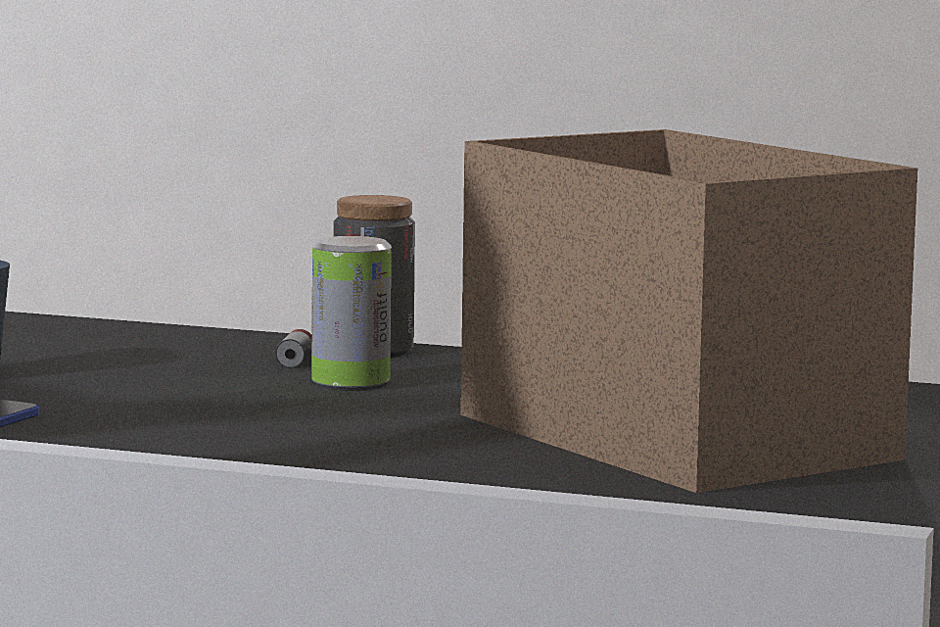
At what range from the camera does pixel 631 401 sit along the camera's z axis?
1.912 m

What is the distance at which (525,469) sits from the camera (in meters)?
1.919

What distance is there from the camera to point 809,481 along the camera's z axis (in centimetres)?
189.6

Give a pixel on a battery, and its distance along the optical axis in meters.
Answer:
(294,349), 2.276 meters

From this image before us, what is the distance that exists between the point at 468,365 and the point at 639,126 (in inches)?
21.95

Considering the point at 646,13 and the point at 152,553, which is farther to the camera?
the point at 646,13

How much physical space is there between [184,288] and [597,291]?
912mm

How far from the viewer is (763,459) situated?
188.8 centimetres

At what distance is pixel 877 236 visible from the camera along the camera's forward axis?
191.8 cm

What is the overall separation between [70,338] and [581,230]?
0.647m

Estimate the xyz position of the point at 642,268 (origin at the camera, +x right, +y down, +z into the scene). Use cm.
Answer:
(12.4, -3.2, 188.7)

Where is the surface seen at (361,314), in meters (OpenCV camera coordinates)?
(-0.090, 0.001, 2.174)

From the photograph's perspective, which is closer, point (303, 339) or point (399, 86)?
point (303, 339)

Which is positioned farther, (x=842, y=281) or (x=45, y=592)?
(x=842, y=281)

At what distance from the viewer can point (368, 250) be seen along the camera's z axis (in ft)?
7.113

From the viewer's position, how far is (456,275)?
2.656m

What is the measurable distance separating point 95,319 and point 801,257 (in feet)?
2.821

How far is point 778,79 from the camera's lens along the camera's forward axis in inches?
99.07
